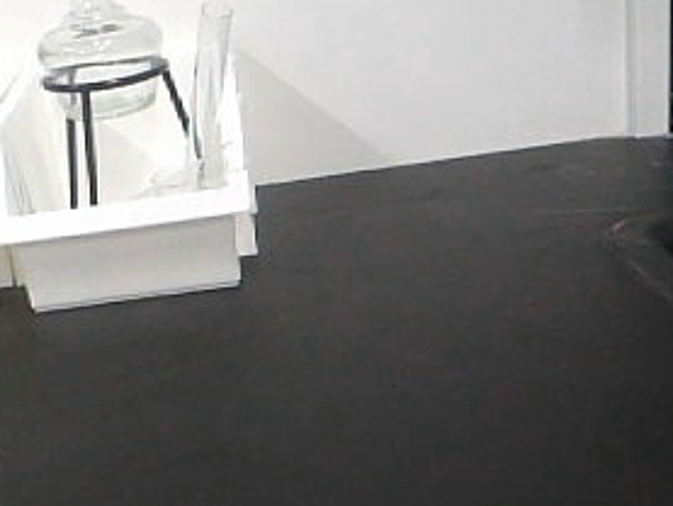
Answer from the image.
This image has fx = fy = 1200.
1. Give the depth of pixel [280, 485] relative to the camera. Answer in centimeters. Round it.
50 cm
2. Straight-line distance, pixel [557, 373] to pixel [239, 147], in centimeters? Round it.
23 cm
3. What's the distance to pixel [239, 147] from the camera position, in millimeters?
695 mm
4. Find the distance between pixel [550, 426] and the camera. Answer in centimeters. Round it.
53 cm
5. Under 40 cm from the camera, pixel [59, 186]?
No
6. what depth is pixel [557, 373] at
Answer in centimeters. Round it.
58 cm
